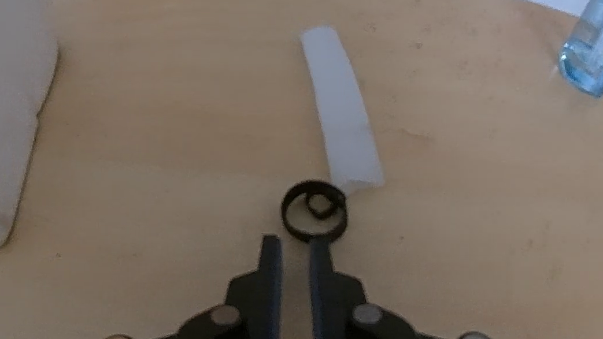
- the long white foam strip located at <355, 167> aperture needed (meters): 0.023
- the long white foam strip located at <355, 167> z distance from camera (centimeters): 15.1
